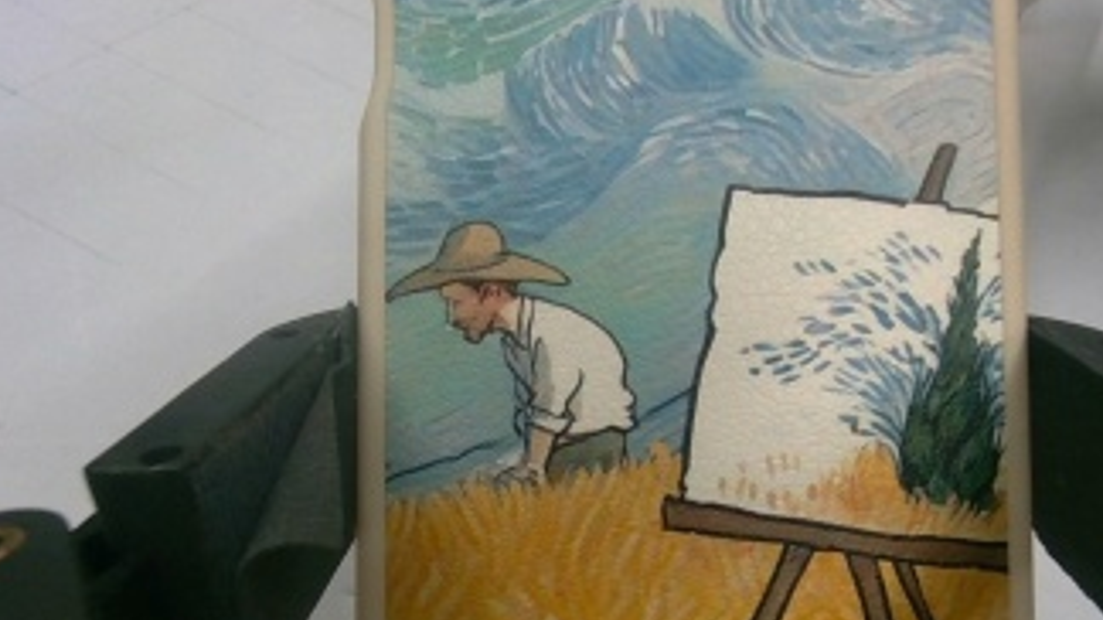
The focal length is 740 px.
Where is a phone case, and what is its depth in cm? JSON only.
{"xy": [696, 509], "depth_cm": 8.5}
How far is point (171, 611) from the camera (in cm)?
6.7
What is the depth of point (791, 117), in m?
0.09
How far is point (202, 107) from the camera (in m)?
0.28
